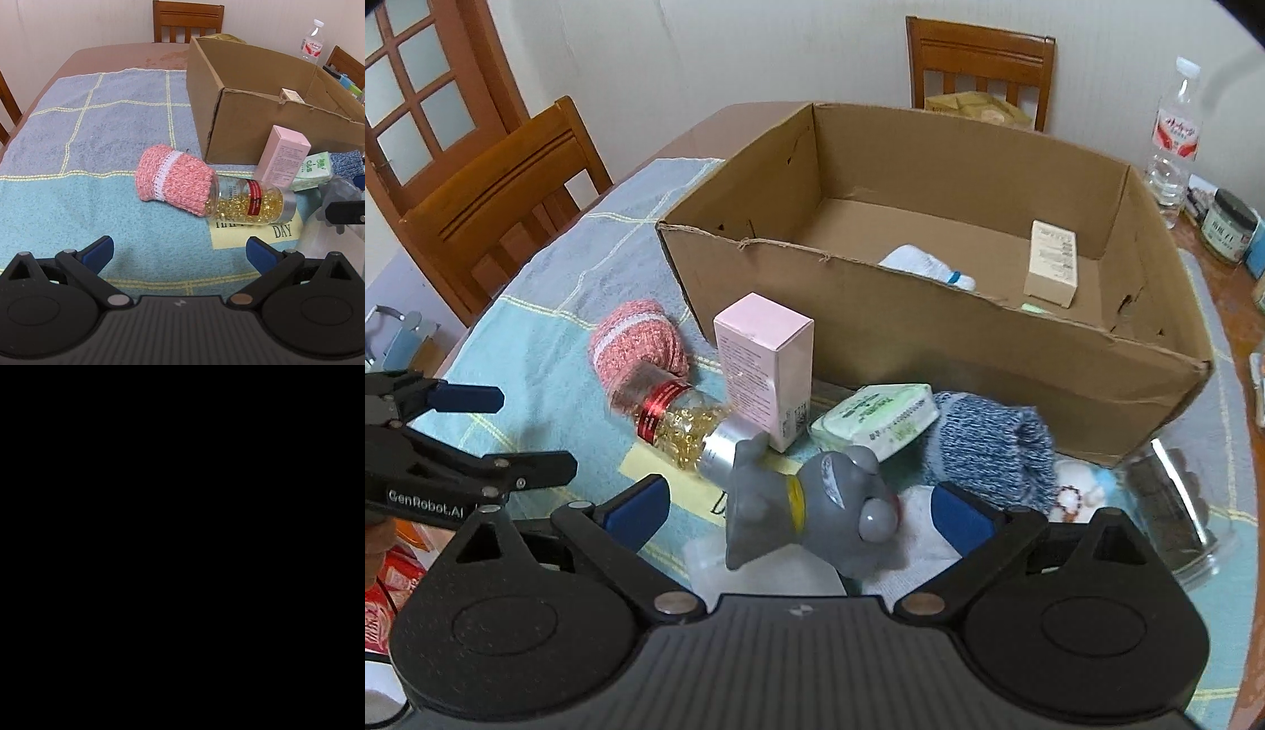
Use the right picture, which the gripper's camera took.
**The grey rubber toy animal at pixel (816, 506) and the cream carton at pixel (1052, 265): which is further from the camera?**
The cream carton.

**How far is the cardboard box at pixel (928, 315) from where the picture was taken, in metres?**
0.171 metres.

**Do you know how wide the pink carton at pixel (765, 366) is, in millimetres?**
46 millimetres.

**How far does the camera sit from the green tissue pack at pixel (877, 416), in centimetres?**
18.4 centimetres.

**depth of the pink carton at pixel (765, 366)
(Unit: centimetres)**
18.9 centimetres.

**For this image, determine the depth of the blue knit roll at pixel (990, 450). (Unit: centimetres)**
16.0 centimetres.

